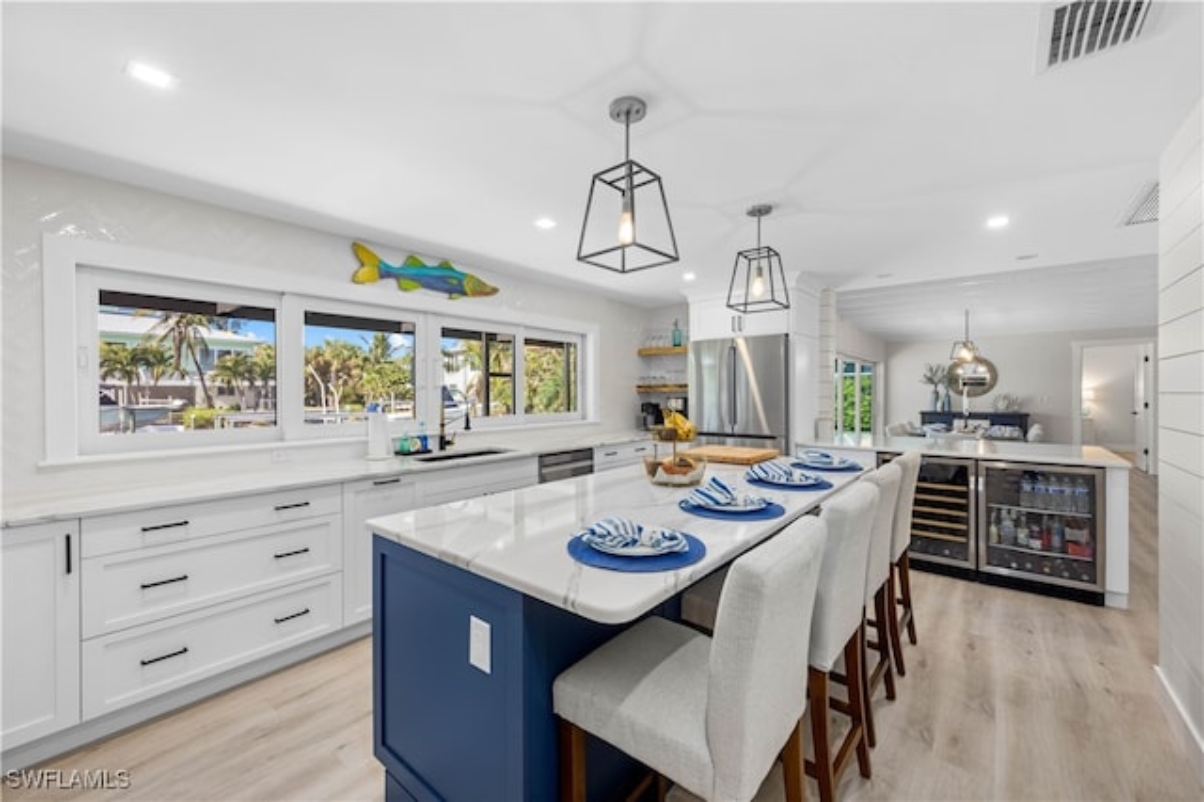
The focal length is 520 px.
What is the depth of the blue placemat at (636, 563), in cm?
129.2
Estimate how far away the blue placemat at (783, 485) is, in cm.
225.0
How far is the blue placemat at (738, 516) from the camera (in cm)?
176.0
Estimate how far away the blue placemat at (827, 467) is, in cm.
265.8
